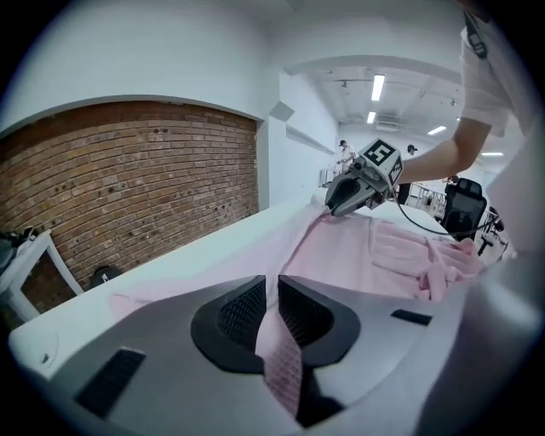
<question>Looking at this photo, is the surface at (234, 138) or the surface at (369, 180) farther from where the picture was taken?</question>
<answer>The surface at (234, 138)</answer>
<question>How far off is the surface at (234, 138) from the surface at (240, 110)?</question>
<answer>Around 30.3 centimetres</answer>
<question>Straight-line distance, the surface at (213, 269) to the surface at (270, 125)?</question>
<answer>Around 169.9 centimetres</answer>
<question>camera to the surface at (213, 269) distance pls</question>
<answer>Around 15.0 centimetres</answer>
